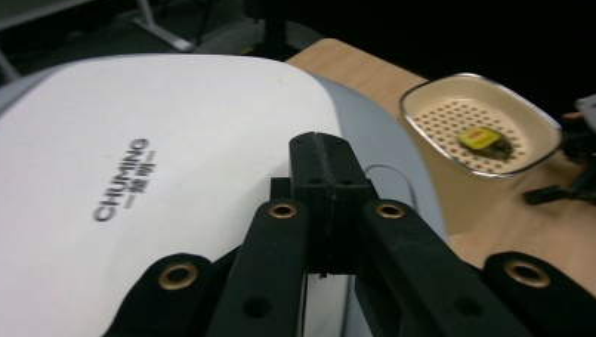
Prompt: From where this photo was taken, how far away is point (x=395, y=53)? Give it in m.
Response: Looks like 1.304 metres.

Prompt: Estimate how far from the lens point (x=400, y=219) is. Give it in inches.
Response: About 3.0 inches from the camera.

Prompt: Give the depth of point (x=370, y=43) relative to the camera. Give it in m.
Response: The camera is 1.366 metres from point (x=370, y=43).

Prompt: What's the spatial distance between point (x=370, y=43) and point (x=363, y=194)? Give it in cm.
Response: Straight line: 142.0 centimetres.

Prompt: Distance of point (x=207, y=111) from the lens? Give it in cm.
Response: 14.7 centimetres from the camera.

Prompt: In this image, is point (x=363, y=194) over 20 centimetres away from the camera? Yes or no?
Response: no

